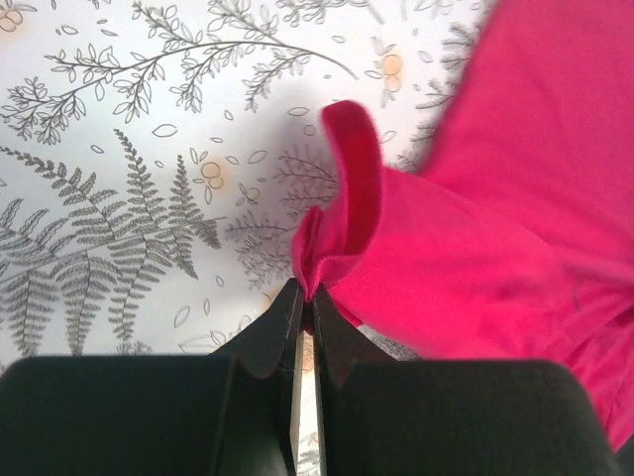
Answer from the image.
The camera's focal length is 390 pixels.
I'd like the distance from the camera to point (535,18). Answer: 24.8 cm
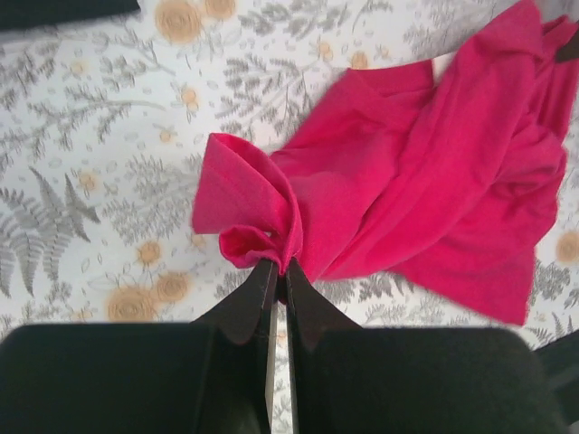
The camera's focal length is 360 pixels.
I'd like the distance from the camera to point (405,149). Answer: 33.3 cm
